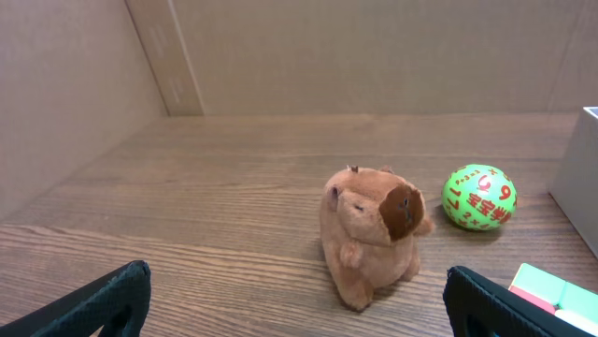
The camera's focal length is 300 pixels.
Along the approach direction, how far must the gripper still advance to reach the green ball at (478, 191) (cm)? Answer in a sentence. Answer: The forward offset of the green ball at (478, 191) from the gripper's fingertips along the gripper's pointing direction is 17.0cm.
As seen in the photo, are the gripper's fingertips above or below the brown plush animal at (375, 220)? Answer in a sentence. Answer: In the photo, the gripper's fingertips are below the brown plush animal at (375, 220).
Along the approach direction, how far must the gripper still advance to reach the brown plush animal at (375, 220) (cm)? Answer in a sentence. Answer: The forward offset of the brown plush animal at (375, 220) from the gripper's fingertips along the gripper's pointing direction is 10.3cm.
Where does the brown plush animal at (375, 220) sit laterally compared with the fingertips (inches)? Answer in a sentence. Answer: To be in line with the brown plush animal at (375, 220), the fingertips should slide 2.1in to the right.
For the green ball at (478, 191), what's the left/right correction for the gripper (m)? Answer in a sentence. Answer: Taken left-right from the claw, the green ball at (478, 191) is located 0.165m to the right.
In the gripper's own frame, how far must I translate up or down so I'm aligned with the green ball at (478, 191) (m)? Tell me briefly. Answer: You'd move 0.068m down.
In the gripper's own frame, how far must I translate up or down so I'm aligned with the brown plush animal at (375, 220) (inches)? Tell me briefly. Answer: It's 2.1in down.
